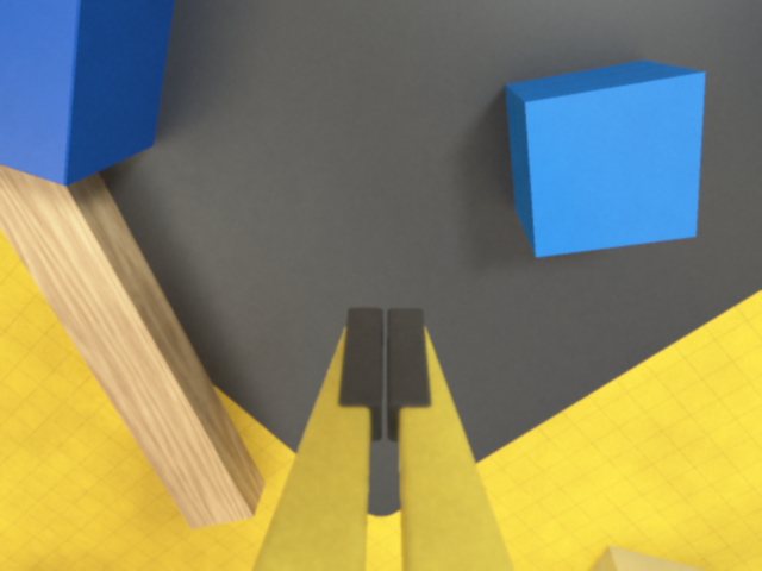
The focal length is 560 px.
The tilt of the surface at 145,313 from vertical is 1 deg.
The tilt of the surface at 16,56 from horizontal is 0 deg.
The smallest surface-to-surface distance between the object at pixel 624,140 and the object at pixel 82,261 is 13.8cm.
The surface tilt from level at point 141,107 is 90 deg.
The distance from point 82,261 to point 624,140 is 17.6cm.
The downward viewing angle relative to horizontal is 64 deg.
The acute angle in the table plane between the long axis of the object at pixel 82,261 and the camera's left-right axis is 72 deg.
